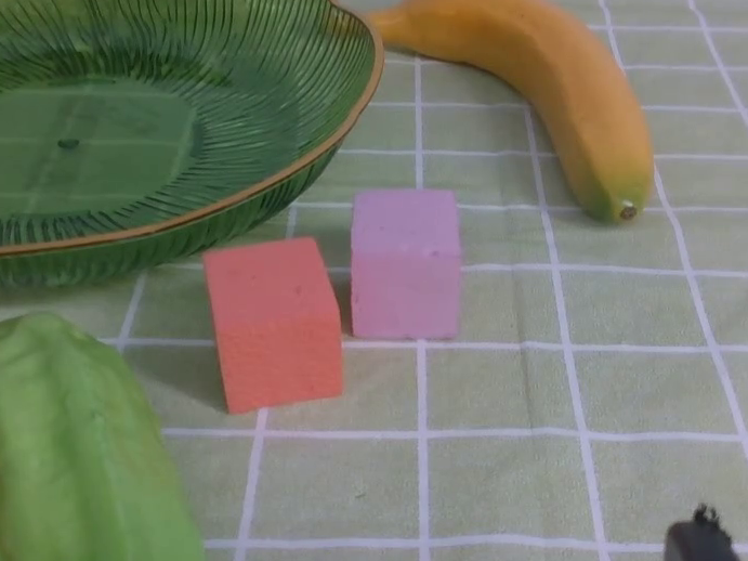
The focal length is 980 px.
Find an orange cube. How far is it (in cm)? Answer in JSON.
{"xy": [275, 309], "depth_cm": 27.8}
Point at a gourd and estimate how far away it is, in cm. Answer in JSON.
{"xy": [82, 536], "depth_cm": 21.0}
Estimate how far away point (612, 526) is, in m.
0.265
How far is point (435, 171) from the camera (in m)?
0.392
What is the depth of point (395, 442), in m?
0.286
